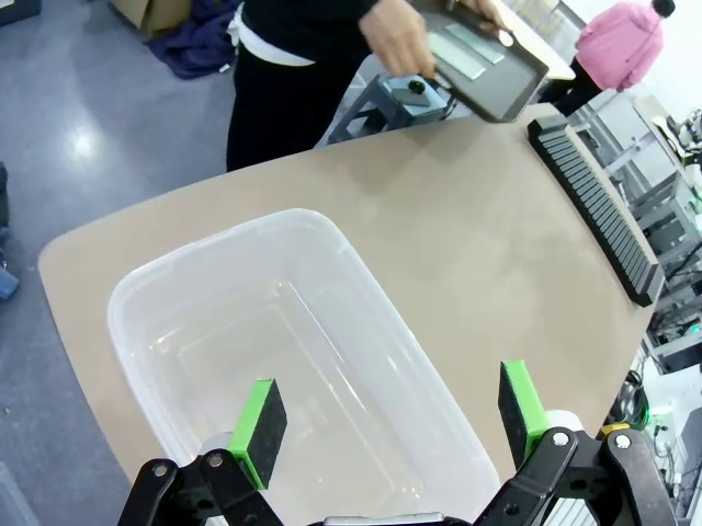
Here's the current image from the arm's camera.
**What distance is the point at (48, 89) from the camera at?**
Depth: 132.2 cm.

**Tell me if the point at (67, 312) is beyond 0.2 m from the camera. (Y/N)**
Y

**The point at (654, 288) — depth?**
That's 72.5 cm.

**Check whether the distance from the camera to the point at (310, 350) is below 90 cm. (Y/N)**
Y

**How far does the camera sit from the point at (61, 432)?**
Its depth is about 91.4 cm.

